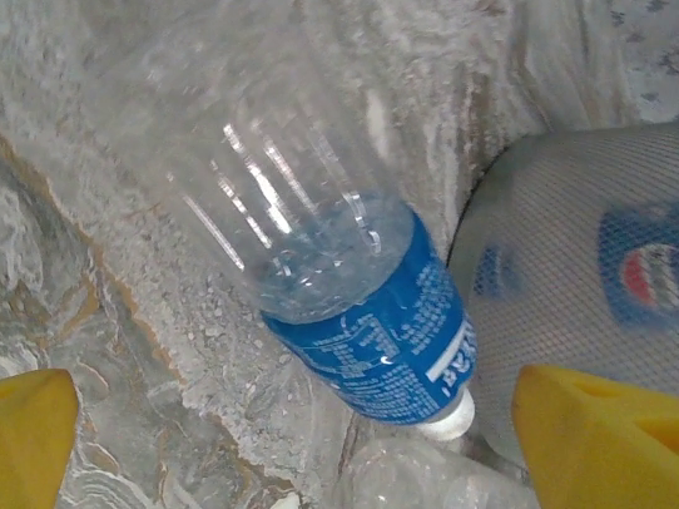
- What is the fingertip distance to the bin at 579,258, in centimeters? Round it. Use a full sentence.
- The bin at 579,258 is located 18 centimeters from the end effector's fingertips.
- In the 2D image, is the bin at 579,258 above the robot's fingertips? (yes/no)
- Yes.
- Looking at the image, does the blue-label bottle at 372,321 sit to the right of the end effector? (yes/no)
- Yes.
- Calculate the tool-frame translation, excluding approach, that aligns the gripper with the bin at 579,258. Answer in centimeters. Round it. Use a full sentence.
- Aligning the claw with the bin at 579,258 in the gripper's frame takes 13 centimeters to the right and 4 centimeters down.
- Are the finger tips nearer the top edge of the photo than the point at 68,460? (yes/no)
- Yes.
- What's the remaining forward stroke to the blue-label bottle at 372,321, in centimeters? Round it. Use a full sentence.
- The remaining forward travel before the fingers are even with the blue-label bottle at 372,321 is 6 centimeters.
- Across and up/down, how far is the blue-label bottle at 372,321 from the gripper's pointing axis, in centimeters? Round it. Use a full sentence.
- Aligning the claw with the blue-label bottle at 372,321 in the end effector's frame takes 3 centimeters to the right and 3 centimeters down.
